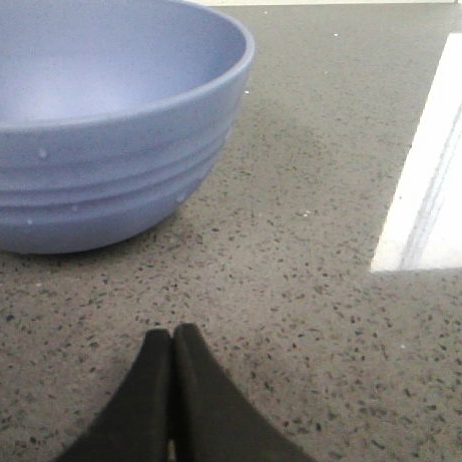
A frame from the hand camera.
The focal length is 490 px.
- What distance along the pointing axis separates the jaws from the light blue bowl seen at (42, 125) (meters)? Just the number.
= 0.024
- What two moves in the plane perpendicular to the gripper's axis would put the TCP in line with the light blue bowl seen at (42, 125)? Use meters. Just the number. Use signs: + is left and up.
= [0.033, 0.052]
